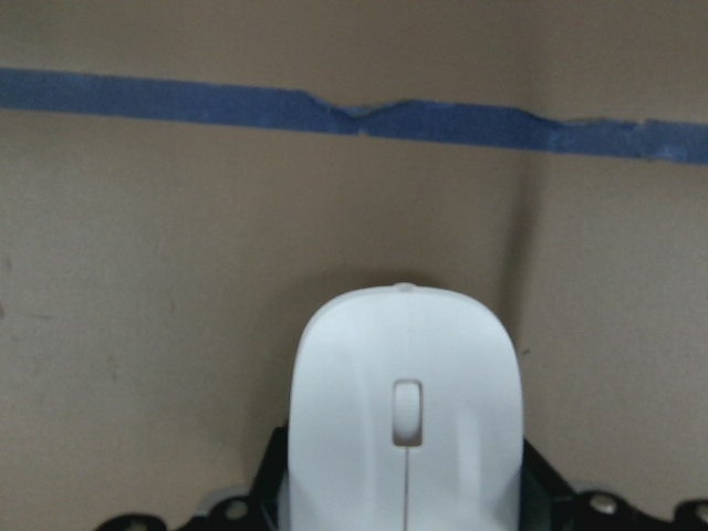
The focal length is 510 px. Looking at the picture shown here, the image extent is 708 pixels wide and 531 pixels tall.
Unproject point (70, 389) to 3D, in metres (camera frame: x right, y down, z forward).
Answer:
(-0.085, 0.037, 0.149)

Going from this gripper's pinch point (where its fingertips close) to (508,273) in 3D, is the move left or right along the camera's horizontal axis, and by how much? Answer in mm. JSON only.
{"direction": "right", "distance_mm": 29}

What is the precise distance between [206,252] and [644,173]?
0.386 feet

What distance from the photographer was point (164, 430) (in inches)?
5.95

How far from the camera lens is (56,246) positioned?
139 mm

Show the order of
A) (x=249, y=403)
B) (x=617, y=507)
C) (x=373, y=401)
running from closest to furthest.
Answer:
1. (x=617, y=507)
2. (x=373, y=401)
3. (x=249, y=403)

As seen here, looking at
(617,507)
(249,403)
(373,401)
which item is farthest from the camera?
(249,403)

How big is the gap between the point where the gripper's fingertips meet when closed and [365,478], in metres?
0.03

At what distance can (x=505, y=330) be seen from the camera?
0.14m

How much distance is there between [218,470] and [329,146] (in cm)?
10.1

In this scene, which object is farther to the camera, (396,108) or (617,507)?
(396,108)

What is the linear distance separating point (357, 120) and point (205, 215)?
4.8cm

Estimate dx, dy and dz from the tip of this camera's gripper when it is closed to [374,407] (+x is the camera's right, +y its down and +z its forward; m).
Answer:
(-0.007, -0.024, -0.032)

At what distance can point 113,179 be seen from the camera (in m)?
0.14

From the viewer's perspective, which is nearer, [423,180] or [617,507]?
[617,507]

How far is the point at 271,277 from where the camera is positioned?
0.14 metres

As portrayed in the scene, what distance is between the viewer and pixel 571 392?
5.76 inches

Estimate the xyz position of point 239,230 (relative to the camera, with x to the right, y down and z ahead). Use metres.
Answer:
(-0.033, -0.008, 0.138)

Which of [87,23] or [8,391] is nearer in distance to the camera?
[87,23]

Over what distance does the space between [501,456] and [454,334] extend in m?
0.03

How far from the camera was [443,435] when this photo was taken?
0.419ft

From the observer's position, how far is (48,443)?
0.15 meters

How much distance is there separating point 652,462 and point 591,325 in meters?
0.05

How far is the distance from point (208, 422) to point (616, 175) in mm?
132

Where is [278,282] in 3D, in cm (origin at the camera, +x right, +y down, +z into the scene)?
(-2.3, 0.6, 14.1)

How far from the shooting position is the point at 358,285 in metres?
0.14
